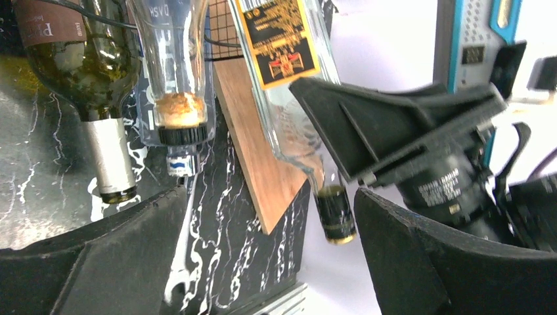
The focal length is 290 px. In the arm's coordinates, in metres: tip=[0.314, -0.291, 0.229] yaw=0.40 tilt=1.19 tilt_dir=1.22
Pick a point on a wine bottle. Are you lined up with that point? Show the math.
Wine bottle: at (82, 50)
Where the gripper would land if lowered vertically: (107, 169)
Error right in the picture ≈ -0.017 m
Error up in the picture ≈ 0.086 m
Picture right, in the arm's axes = (cos(yaw), sin(yaw)) = (cos(0.40), sin(0.40)) = (0.921, 0.389)
Picture up, in the arm's axes = (-sin(yaw), cos(yaw)) = (-0.389, 0.921)
Move = error right * picture right + error up * picture up = -0.017 * (0.921, 0.389) + 0.086 * (-0.389, 0.921) = (-0.049, 0.073) m
Goal = tip + move = (0.314, -0.291) + (-0.049, 0.073) = (0.265, -0.218) m
Distance to move = sqrt((-0.049)^2 + 0.073^2) = 0.088 m
Lined up (within 0.02 m)? 0.088 >= 0.02, so no
